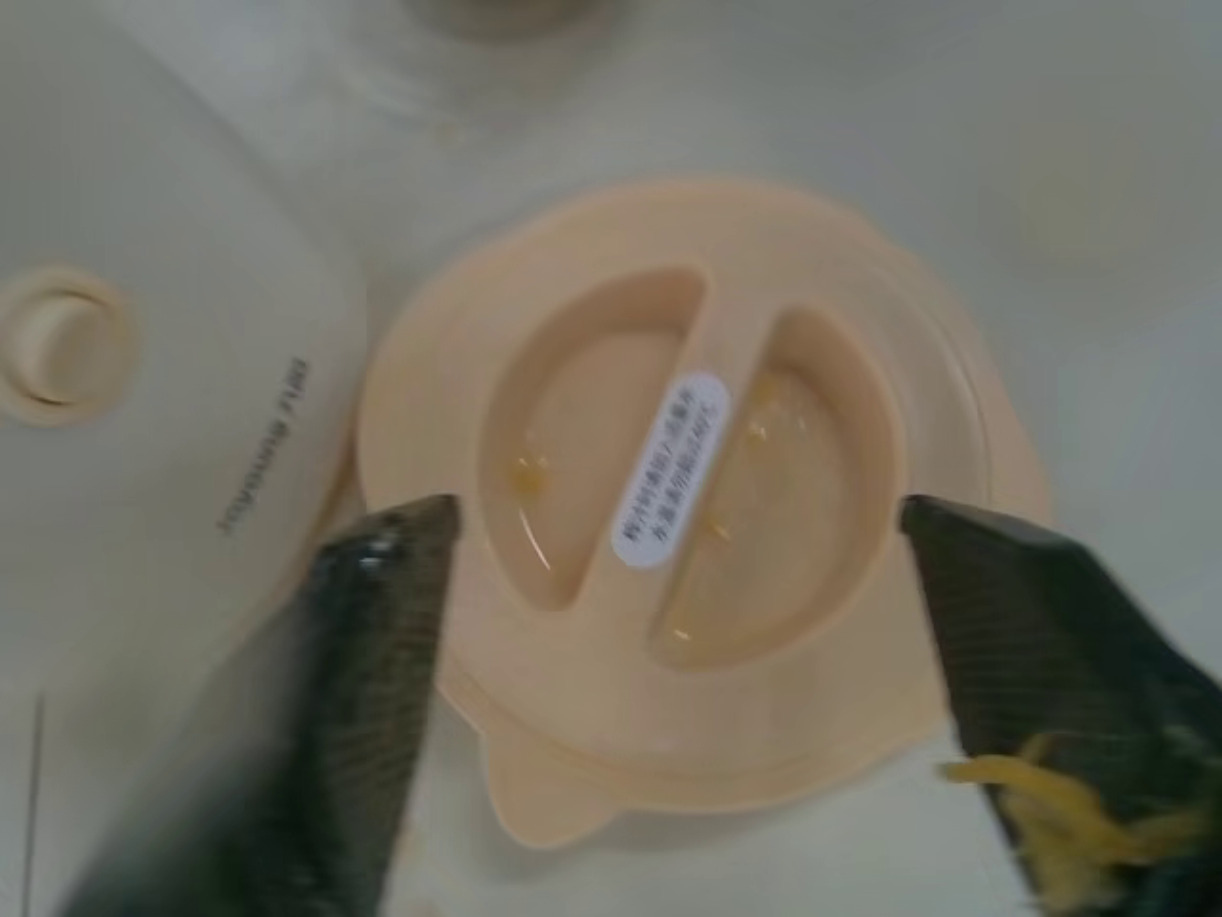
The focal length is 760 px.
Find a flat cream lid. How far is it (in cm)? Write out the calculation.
Location: (688, 495)
Edges: (591, 199), (822, 786)
Apparent span = sqrt((822 - 591)^2 + (786 - 199)^2) = 631 px
Actual span ≈ 12.9 cm
Distance from the camera = focal length * actual span / apparent span = 760 * 12.9 / 631 = 15.5 cm
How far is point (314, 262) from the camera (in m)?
0.164
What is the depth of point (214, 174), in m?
0.139
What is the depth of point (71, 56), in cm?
11.4
